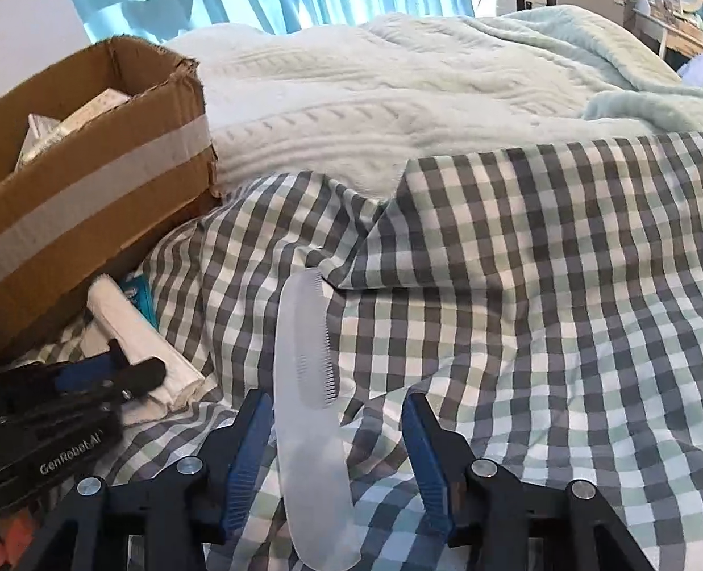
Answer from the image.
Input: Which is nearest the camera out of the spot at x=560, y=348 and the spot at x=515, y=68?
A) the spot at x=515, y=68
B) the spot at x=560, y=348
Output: B
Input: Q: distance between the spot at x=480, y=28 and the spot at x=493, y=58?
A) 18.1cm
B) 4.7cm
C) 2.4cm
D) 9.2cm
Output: A
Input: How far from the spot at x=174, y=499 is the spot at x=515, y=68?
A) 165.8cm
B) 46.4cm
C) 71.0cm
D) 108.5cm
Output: B
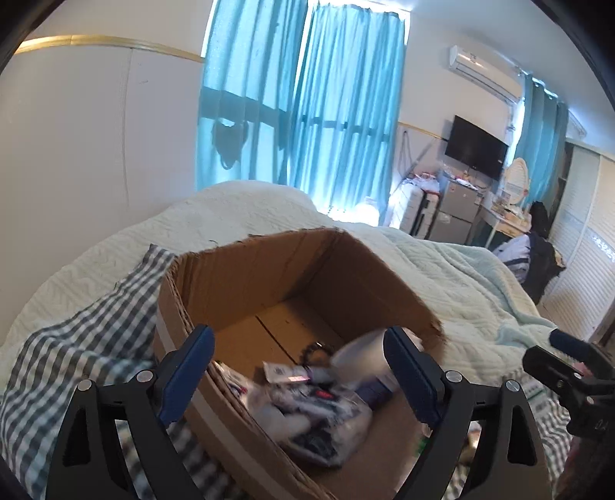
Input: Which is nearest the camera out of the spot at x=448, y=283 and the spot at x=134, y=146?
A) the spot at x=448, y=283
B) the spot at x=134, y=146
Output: B
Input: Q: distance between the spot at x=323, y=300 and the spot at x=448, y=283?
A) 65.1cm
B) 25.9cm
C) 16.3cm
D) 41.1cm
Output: D
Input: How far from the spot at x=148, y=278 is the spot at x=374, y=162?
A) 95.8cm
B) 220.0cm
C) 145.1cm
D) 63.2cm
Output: B
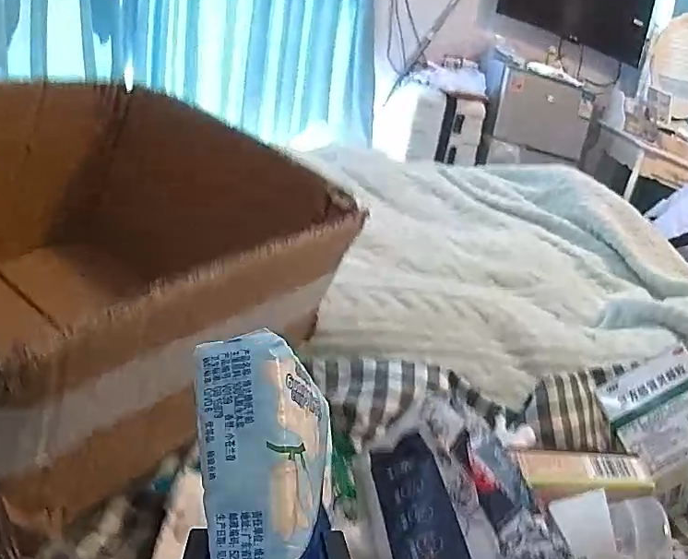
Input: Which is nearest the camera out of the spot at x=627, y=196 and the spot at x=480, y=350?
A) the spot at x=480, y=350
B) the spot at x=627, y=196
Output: A
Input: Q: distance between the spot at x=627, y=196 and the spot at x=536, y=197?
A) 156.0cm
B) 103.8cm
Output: A
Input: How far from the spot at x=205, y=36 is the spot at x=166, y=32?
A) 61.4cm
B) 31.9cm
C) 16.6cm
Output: C
